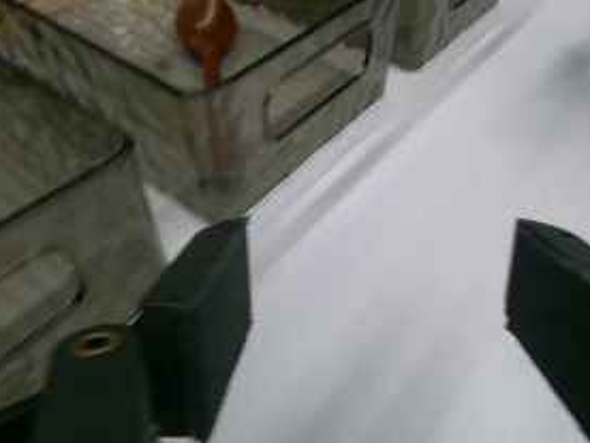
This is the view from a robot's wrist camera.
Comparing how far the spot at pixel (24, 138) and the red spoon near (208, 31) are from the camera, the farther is the red spoon near (208, 31).
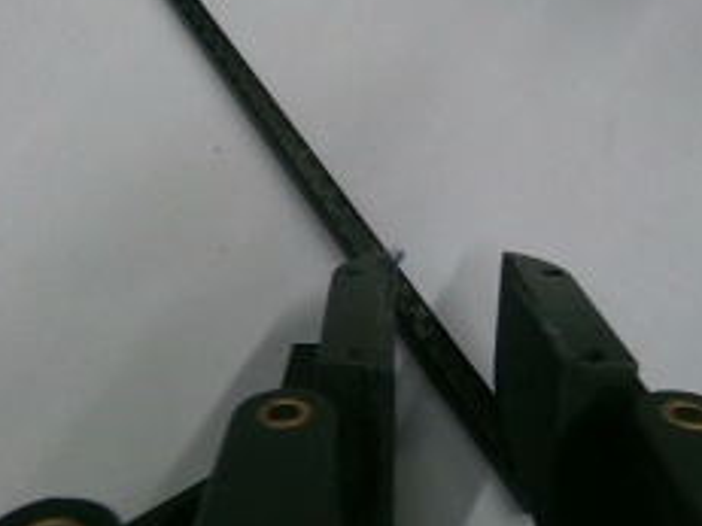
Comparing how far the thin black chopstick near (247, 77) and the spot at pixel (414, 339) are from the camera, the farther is the thin black chopstick near (247, 77).
